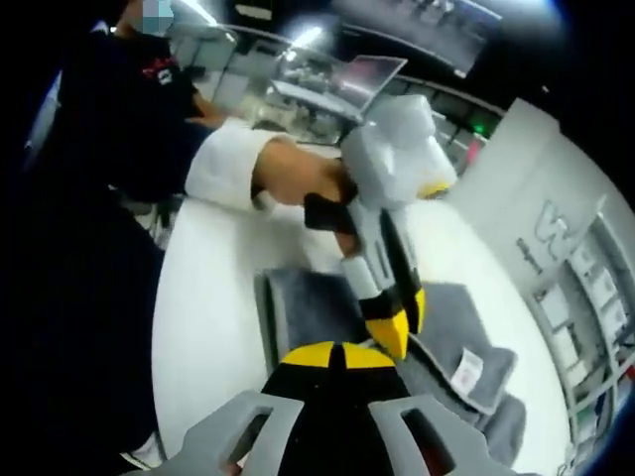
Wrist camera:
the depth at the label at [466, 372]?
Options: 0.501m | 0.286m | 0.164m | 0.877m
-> 0.164m
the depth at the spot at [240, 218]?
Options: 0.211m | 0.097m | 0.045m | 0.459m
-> 0.211m
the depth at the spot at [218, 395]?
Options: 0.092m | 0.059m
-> 0.092m
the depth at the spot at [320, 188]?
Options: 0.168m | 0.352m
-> 0.168m
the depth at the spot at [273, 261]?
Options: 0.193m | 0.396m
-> 0.193m
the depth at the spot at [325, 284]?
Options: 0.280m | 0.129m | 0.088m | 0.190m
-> 0.190m
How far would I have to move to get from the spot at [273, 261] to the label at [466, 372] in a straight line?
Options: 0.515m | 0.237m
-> 0.237m
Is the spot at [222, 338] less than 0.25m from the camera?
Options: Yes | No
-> Yes
